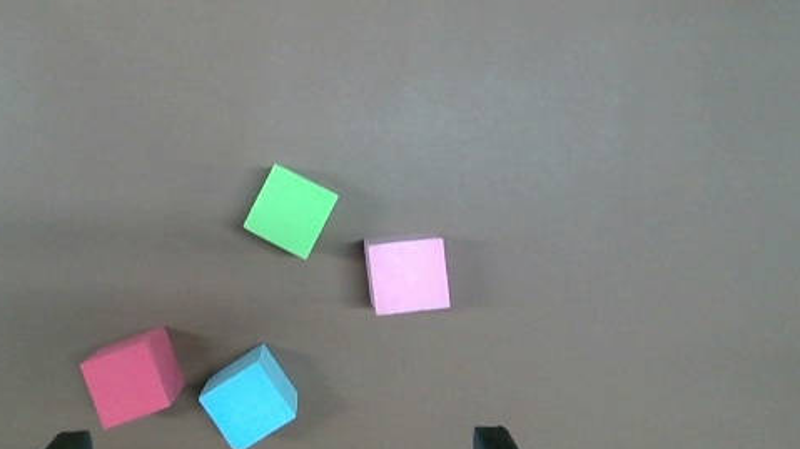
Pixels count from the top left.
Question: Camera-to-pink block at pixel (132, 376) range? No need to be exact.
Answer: approximately 21 in

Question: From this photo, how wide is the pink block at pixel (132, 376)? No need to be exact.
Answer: approximately 3 in

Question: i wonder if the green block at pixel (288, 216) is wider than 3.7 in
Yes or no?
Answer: no

